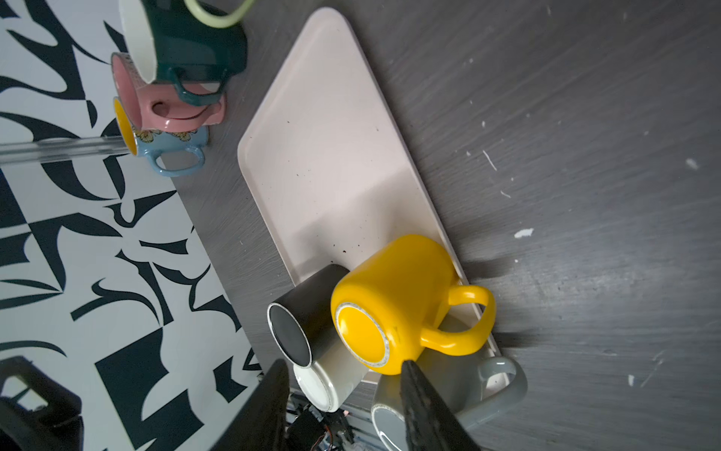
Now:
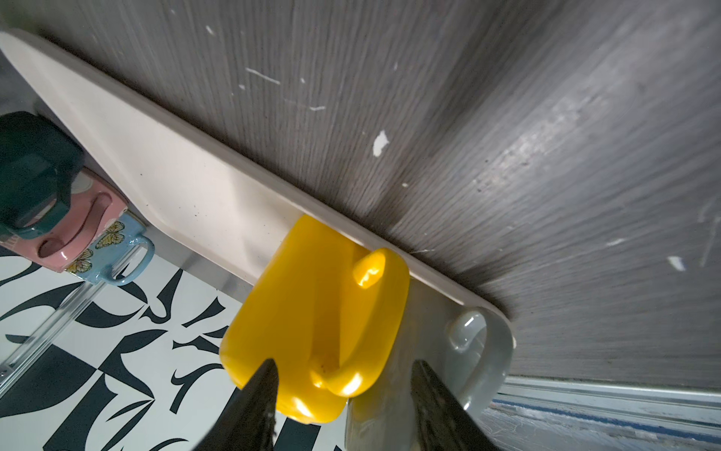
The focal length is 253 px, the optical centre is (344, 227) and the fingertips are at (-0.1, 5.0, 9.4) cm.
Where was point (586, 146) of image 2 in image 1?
[628, 297]
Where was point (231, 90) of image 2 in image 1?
[457, 149]
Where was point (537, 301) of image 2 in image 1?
[535, 375]
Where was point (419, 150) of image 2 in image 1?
[543, 250]
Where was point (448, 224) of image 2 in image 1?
[519, 297]
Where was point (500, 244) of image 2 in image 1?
[543, 325]
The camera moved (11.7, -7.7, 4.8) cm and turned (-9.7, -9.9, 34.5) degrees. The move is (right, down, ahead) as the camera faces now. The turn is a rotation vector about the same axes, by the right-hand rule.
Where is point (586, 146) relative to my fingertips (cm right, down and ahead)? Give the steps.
In image 1: (628, 297)
Lens distortion: small
Without the rotation = (628, 297) rotated by (9.7, 9.9, -34.5) degrees = (734, 30)
Disparity in x = 734 - 586 = 148 px
Pixels from centre = 734 - 344 = 390 px
Depth = (focal length × move right - pixels from centre × move ahead) / disparity = (253 × 11.7 - 390 × 4.8) / 148 = (2960.1 - 1872) / 148 = 1088.1 / 148 = 7.4 cm
Right of the camera ≈ 7.1 cm
Down from the camera ≈ -2.2 cm
Offset = (right, down, depth) - fingertips = (7.1, -2.2, 7.4) - (-0.1, 5.0, 9.4) = (7.2, -7.2, -2.0) cm
Between the fingers? no
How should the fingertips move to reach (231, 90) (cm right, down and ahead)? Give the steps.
In image 1: (457, 149)
Lens distortion: small
Without the rotation = (457, 149) rotated by (9.7, 9.9, -34.5) degrees = (433, 17)
Disparity in x = 433 - 231 = 202 px
Pixels from centre = 433 - 344 = 89 px
Depth = (focal length × move right - pixels from centre × move ahead) / disparity = (253 × 11.7 - 89 × 4.8) / 202 = (2960.1 - 427.2) / 202 = 2532.9 / 202 = 12.5 cm
Right of the camera ≈ -5.6 cm
Down from the camera ≈ -6.4 cm
Offset = (right, down, depth) - fingertips = (-5.6, -6.4, 12.5) - (-0.1, 5.0, 9.4) = (-5.5, -11.4, 3.1) cm
Between the fingers? no
